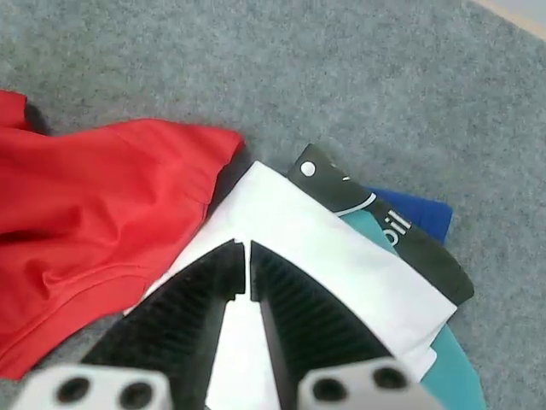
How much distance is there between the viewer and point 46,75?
0.897 ft

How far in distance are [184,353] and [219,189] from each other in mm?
215

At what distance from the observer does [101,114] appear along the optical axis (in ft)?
0.918

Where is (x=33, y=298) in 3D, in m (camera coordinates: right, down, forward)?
(-0.152, 0.064, 0.253)

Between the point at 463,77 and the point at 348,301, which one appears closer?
the point at 348,301

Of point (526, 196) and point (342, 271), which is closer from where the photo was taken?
point (342, 271)

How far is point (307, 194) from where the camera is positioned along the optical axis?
277 millimetres

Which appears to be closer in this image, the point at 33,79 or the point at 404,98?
the point at 33,79

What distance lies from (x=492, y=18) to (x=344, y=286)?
0.981ft

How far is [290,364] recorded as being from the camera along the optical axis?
0.084 metres

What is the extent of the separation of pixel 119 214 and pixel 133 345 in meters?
0.186

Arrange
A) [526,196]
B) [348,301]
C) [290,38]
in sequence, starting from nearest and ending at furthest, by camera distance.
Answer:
[348,301] → [290,38] → [526,196]

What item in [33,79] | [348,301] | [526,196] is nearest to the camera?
[348,301]

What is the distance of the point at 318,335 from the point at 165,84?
9.75 inches

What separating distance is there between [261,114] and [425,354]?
20.3 cm

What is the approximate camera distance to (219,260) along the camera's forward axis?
12.3 cm

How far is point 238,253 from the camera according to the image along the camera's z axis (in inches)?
5.04

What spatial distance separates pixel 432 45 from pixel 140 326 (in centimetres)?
34.8

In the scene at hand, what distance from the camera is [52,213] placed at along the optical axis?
0.251 m

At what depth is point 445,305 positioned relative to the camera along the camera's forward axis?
233mm

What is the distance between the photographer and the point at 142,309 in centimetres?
9.8

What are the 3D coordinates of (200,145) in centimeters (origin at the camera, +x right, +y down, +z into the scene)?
(-4.7, -3.7, 26.5)

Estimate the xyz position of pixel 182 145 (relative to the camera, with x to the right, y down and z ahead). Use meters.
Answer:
(-0.057, -0.036, 0.261)
